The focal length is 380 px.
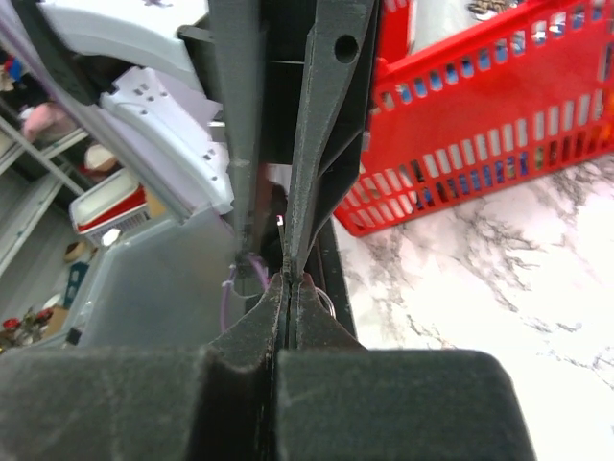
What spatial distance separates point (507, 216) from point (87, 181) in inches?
100.81

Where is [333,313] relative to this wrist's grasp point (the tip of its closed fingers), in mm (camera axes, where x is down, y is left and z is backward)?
(86, -37, -343)

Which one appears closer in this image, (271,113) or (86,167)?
(271,113)

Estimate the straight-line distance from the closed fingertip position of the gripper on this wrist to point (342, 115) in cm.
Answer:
6.6

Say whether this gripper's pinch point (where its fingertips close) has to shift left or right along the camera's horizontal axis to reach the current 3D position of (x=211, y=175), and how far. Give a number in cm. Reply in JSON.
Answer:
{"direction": "left", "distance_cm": 11.5}

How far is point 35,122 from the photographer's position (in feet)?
6.58

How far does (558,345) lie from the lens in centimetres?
34.8

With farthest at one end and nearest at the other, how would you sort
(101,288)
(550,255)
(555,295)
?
(101,288)
(550,255)
(555,295)

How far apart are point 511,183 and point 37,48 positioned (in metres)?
0.56

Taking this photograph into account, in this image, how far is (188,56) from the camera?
0.952 feet

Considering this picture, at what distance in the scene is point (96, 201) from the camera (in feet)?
6.72

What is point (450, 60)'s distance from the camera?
1.145ft

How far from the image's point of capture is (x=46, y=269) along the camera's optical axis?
2.46 m

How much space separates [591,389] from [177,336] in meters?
0.54

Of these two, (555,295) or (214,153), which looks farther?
(214,153)

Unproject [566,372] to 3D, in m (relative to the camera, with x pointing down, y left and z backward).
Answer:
(0.124, -0.228, -0.331)

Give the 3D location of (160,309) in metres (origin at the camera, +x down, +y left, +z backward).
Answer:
(0.138, 0.266, -0.671)

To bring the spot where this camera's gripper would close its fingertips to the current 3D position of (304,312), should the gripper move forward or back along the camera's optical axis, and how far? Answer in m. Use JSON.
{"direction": "back", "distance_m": 0.048}

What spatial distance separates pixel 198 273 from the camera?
69.1 cm

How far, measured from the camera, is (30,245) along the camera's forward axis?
2.41 m

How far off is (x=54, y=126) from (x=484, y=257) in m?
2.44

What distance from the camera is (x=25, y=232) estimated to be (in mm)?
2107

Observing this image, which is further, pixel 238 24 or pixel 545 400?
pixel 545 400

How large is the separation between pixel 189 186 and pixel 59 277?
7.368ft

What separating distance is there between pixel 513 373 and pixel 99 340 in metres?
0.68

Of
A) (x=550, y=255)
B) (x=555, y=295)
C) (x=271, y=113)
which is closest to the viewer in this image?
(x=271, y=113)

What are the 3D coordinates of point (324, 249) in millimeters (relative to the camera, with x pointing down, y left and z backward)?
(26, -23, -582)
